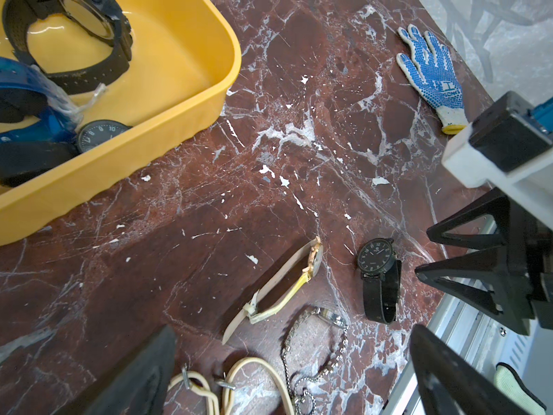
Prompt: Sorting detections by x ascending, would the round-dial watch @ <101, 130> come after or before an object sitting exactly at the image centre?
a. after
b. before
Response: b

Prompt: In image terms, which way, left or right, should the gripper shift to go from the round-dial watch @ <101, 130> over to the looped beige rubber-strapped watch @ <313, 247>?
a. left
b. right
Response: b

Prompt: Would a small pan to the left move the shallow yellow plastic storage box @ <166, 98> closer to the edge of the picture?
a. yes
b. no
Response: b

